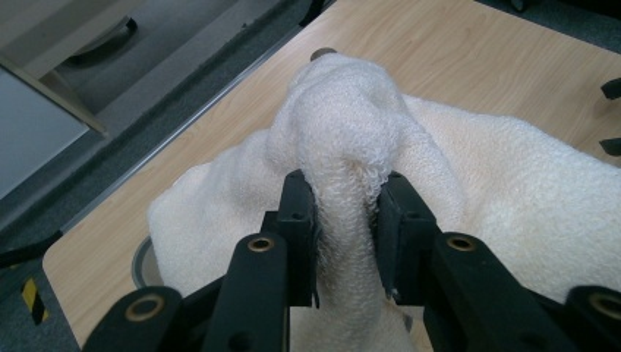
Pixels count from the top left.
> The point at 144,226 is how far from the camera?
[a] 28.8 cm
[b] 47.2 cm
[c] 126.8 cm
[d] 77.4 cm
b
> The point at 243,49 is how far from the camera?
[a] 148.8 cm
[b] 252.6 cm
a
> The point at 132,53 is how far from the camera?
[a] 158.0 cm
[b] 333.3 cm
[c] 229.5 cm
a
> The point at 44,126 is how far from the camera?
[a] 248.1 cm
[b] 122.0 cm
b
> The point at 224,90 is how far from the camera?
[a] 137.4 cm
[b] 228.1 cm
a
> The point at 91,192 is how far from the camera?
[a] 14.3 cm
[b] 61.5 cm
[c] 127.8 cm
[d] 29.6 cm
c
